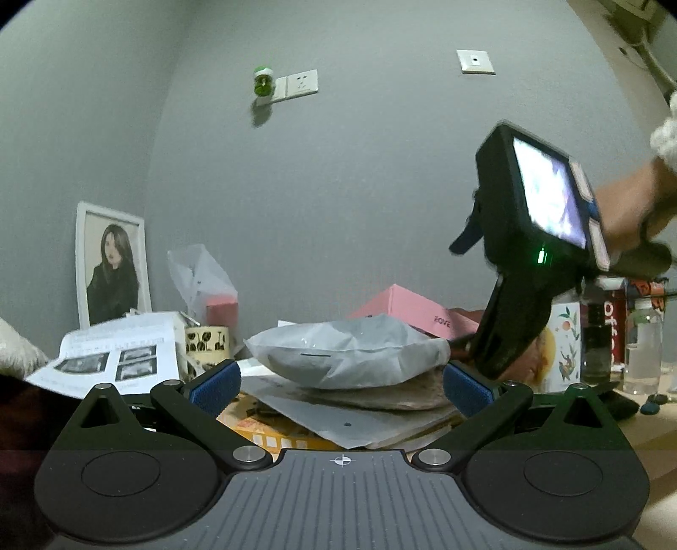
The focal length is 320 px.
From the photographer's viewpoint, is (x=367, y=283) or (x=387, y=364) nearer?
(x=387, y=364)

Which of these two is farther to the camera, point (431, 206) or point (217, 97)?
point (217, 97)

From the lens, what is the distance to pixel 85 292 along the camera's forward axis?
53.0cm

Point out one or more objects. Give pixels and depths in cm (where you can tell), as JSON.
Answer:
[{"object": "orange booklet", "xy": [271, 427], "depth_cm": 27.8}, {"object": "red can", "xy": [609, 322]}, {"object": "framed portrait", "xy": [112, 262], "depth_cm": 62.3}, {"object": "grey wall", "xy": [339, 191], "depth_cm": 63.9}, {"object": "clear bottle", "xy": [641, 343]}, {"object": "printed carton", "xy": [565, 347], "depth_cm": 30.9}]

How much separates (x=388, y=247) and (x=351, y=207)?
11.2cm

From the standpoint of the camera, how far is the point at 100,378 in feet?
0.969

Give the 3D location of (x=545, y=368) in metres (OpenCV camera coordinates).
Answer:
(0.249, 0.094, 0.320)

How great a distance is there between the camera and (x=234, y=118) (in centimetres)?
71.5

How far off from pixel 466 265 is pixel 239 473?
0.588 m

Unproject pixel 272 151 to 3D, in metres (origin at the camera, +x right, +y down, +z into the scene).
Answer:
(-0.165, -0.333, 0.681)

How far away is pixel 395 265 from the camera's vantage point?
60.7 cm

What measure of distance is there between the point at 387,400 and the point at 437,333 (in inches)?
4.59

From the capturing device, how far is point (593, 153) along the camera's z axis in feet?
1.659

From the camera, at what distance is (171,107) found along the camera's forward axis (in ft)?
2.570

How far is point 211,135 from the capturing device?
0.730 m

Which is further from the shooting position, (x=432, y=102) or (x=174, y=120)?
(x=174, y=120)

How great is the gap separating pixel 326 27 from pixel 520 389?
99.4 centimetres

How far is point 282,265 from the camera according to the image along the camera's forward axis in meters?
0.661
